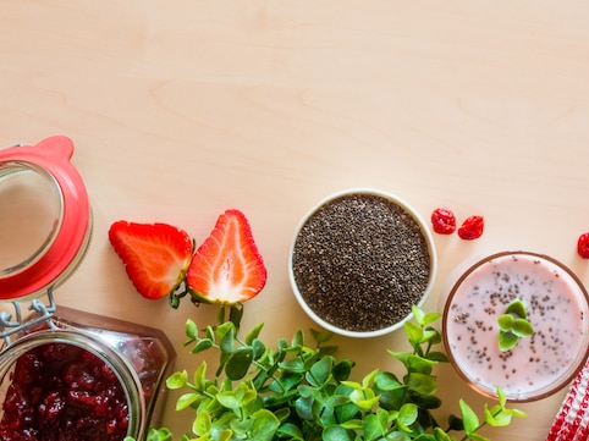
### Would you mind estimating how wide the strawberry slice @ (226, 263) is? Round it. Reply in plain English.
The strawberry slice @ (226, 263): about 4 cm.

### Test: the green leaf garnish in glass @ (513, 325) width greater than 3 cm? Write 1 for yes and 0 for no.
0

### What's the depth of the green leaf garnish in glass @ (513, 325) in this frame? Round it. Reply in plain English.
That's 53 cm.

